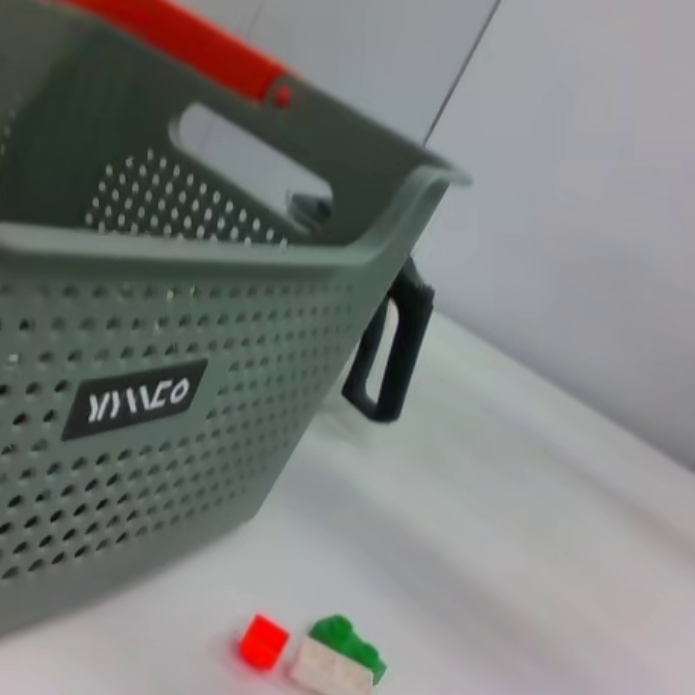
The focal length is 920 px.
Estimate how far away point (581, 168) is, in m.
0.904
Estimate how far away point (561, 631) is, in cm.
50.0
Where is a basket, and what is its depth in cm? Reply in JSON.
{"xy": [20, 402], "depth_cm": 25.5}
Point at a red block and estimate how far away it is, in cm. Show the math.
Pixel: (263, 642)
Edges: (251, 664), (274, 625)
Size in the image = √((274 − 251)² + (664 − 625)²) = 45 px
Real size ≈ 1.8 cm
Depth = focal length × real size / size in the image = 920 × 1.8 / 45 = 36.8 cm
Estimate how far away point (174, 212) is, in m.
0.509
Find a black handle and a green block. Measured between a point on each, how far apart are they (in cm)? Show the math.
Black handle: pixel (408, 292), depth ≈ 56.2 cm
Green block: pixel (333, 630), depth ≈ 39.7 cm
Offset across the image ≈ 16.5 cm
Depth offset = 56.2 − 39.7 = 16.5 cm
Distance = √(offset across the image² + depth offset²) = √(16.5² + 16.5²) = 23.3 cm
